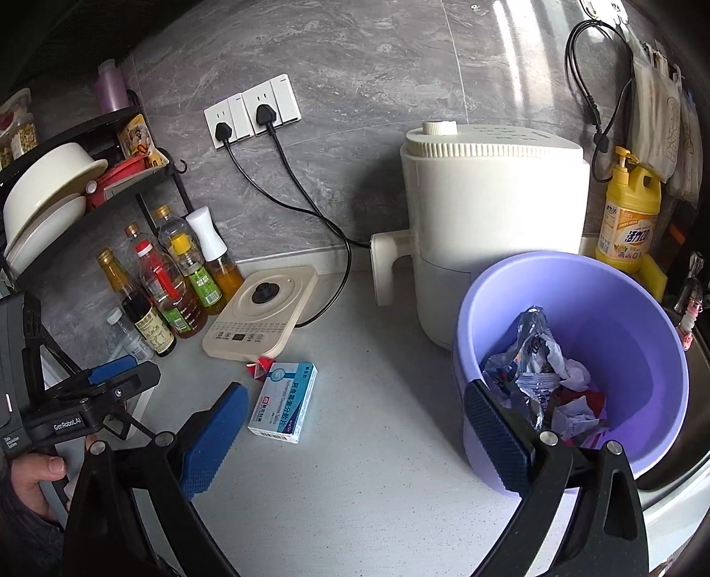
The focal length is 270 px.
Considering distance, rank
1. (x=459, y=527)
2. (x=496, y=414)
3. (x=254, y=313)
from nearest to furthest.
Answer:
(x=496, y=414) < (x=459, y=527) < (x=254, y=313)

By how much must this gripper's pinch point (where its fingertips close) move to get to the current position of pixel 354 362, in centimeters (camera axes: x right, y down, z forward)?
(-0.2, 4.2, 23.7)

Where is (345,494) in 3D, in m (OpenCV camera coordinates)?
(-0.009, 0.196, 0.233)

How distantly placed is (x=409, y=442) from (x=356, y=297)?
0.269m

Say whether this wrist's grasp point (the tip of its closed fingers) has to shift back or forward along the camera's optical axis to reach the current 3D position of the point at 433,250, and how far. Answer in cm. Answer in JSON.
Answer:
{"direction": "forward", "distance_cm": 12.5}

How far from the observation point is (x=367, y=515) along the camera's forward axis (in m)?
0.211

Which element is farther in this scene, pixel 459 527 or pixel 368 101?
pixel 368 101

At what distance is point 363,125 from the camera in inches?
14.23

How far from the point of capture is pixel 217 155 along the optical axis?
16.23 inches

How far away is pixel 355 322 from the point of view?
0.425m

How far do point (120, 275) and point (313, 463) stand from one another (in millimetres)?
462

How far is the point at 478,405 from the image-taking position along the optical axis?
9.2 centimetres

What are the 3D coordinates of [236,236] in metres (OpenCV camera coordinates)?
(-0.256, -0.146, 0.537)

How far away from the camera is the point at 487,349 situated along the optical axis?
22.5 cm

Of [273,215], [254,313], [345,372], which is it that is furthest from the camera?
[273,215]

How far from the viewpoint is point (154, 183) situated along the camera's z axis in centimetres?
36.9

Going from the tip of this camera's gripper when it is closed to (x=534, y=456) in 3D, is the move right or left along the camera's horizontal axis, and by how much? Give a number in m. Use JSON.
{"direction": "right", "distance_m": 0.050}

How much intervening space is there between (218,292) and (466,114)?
1.859ft

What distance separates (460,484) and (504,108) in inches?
19.89

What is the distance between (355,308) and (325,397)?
0.544 ft

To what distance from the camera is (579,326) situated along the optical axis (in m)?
0.203

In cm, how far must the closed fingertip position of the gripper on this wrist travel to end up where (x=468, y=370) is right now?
6.0

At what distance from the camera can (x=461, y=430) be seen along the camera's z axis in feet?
0.849

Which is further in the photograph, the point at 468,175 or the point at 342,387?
the point at 342,387

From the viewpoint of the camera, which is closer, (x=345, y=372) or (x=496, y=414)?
(x=496, y=414)

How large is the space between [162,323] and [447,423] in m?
0.535

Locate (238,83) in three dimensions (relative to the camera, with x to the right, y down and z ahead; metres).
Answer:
(-0.199, -0.376, 0.317)
